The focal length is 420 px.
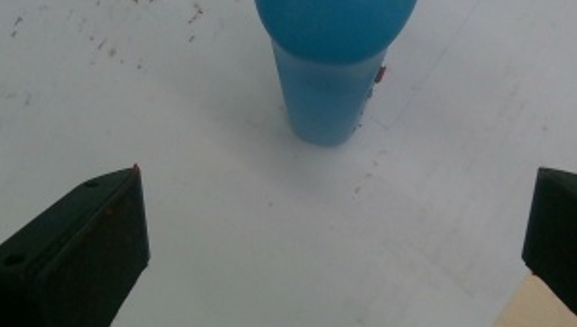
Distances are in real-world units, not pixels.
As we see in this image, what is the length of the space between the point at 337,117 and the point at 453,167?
4.50 inches

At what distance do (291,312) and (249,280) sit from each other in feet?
0.11

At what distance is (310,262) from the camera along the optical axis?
10.56 inches

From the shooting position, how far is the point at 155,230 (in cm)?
27.7

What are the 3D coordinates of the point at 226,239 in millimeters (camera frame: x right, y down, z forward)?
(-40, 50, 273)

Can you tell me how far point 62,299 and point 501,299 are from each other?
10.46 inches

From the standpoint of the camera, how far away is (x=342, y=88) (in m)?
0.15

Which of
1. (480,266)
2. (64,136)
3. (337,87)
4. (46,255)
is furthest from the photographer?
(64,136)

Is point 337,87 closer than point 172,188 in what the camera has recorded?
Yes

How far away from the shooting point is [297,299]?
266 mm

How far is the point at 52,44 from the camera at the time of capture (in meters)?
0.30

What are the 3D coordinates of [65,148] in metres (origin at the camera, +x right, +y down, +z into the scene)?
(-0.153, -0.011, 0.288)

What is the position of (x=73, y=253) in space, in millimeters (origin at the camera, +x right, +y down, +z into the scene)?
(-34, 14, 67)

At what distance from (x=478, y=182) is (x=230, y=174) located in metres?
0.16

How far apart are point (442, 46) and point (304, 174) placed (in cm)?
12.8

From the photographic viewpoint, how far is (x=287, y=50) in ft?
0.42

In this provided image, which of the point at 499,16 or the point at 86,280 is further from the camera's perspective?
the point at 499,16

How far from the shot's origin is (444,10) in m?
0.28

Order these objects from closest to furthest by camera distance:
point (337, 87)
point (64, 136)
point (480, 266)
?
point (337, 87) < point (480, 266) < point (64, 136)

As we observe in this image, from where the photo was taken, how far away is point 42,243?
0.212 ft

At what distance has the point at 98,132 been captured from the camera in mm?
288

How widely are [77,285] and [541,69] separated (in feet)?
0.98
